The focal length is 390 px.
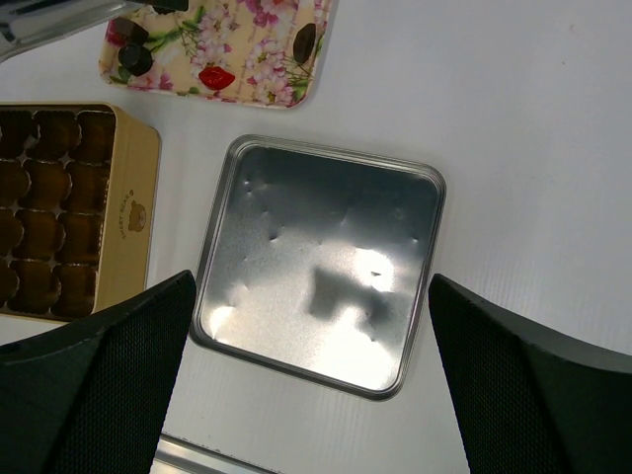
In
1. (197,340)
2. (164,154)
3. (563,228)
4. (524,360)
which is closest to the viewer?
(524,360)

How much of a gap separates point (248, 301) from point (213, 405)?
9.4 centimetres

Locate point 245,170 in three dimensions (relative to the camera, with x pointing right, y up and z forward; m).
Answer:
(-0.063, 0.058, 0.339)

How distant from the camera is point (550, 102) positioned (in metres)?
0.293

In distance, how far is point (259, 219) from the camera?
0.333m

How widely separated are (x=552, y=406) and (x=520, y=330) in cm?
2.2

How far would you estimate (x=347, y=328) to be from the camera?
31.0 cm

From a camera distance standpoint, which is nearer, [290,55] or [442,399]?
[442,399]

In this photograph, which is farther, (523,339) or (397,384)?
(397,384)

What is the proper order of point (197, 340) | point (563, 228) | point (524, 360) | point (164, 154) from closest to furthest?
point (524, 360)
point (563, 228)
point (197, 340)
point (164, 154)

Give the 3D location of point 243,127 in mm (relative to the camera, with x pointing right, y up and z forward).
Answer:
(-66, 97, 344)

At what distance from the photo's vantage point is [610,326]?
0.273m

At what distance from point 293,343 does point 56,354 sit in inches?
10.05

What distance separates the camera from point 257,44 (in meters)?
0.345

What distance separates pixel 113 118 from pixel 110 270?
124 millimetres

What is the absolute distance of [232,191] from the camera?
340 mm

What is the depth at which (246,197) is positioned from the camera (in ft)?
1.107

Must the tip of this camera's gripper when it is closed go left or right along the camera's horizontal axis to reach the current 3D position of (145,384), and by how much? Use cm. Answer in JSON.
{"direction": "left", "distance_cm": 4.6}

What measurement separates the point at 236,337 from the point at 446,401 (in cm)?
17.5

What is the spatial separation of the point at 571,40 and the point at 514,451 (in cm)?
32.5

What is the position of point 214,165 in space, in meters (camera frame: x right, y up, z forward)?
(-0.092, 0.064, 0.346)

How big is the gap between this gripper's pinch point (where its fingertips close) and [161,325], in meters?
0.056

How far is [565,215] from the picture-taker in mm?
285

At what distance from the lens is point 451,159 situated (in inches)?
12.00

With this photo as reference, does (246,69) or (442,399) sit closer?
(442,399)

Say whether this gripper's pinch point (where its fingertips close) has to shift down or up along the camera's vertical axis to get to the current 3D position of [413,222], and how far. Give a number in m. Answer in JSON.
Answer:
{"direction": "up", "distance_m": 0.029}

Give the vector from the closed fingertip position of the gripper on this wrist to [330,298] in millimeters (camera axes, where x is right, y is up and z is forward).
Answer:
(13, -33, 166)
